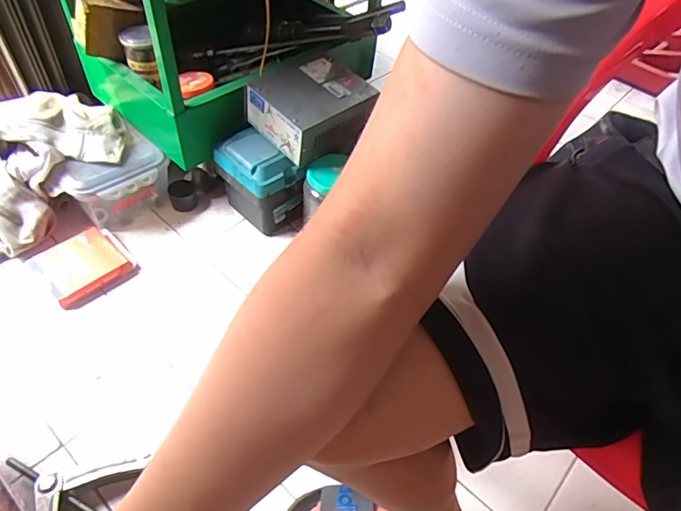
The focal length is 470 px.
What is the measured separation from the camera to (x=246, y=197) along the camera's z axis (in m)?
0.958

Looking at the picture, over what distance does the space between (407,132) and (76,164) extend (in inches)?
34.08

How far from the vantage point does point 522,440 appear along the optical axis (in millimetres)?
374

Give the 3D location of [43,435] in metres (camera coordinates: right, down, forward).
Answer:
(-0.460, 0.278, 0.702)

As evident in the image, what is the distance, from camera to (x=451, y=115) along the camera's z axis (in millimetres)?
197

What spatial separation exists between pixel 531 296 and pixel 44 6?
3.689 feet

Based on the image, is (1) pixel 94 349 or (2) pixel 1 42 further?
(2) pixel 1 42

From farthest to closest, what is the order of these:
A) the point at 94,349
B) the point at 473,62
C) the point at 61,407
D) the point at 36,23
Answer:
the point at 36,23, the point at 94,349, the point at 61,407, the point at 473,62

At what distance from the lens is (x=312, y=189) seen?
93.0 cm

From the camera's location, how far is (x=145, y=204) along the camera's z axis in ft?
3.313

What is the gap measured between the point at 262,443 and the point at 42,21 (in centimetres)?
112.0

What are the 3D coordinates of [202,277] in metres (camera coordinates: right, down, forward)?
(-0.277, 0.044, 0.936)

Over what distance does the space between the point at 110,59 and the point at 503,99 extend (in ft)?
3.185

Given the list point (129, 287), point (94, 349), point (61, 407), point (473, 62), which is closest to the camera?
point (473, 62)

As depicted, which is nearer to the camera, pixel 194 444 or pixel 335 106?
pixel 194 444

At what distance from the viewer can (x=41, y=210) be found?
892 millimetres

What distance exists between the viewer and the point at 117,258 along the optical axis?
0.907 metres

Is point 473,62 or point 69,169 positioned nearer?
point 473,62

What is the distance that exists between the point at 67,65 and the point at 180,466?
1.135 m

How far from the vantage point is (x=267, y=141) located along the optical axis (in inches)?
36.84

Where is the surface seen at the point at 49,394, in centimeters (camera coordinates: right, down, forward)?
(-47.8, 22.8, 74.7)

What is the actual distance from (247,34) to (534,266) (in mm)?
1056

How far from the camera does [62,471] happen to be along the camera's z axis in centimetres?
63.1
